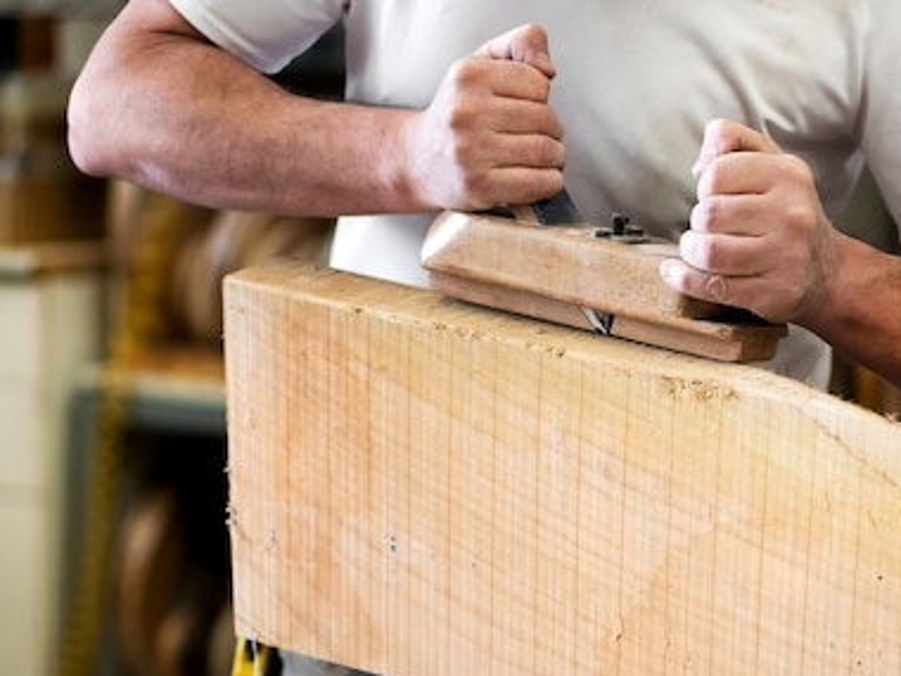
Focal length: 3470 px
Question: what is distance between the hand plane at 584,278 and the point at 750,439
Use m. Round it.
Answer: 0.2 metres.

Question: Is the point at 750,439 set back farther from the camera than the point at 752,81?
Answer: No.

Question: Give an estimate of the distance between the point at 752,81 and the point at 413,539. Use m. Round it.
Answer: 0.5 metres.

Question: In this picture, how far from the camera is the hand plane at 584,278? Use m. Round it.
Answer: 2.3 metres.

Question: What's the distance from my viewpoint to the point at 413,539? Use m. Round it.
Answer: 2.4 metres.

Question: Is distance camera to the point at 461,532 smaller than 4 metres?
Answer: Yes.

